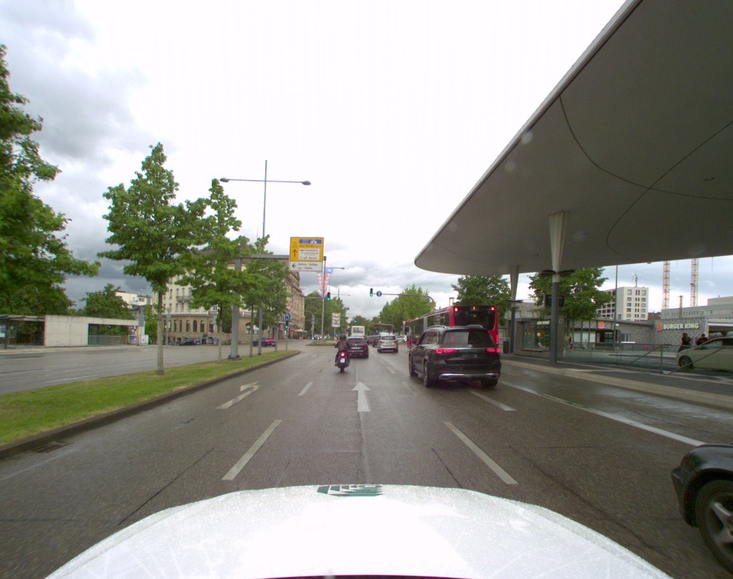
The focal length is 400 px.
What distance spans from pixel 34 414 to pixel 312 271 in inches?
626

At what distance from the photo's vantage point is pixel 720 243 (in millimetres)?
24529

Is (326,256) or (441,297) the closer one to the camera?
(326,256)

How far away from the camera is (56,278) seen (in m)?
7.78

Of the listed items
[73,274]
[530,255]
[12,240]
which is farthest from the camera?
[530,255]

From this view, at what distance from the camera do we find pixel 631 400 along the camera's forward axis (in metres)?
9.09

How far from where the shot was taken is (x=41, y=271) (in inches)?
305

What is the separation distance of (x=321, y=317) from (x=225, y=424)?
5839 centimetres

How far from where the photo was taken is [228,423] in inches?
261

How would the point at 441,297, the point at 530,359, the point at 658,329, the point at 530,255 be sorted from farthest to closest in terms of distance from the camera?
the point at 658,329
the point at 441,297
the point at 530,255
the point at 530,359

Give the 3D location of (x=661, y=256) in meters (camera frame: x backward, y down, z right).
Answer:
(-28.05, -2.05, 19.63)

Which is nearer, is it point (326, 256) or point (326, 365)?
point (326, 365)

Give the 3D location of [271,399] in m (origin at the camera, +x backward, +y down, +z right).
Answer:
(-9.46, 2.69, -2.37)

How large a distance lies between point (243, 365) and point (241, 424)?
1221 cm

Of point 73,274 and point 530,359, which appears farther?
point 530,359

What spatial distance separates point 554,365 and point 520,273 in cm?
1709

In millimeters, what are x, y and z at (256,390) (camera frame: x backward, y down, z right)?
(-10769, 2814, -3126)

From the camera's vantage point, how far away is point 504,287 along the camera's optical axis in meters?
56.3

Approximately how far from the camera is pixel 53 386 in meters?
12.5

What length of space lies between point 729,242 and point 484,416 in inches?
1001

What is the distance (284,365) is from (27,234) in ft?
44.1

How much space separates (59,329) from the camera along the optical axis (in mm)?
37401

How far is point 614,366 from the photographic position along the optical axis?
17.3 m
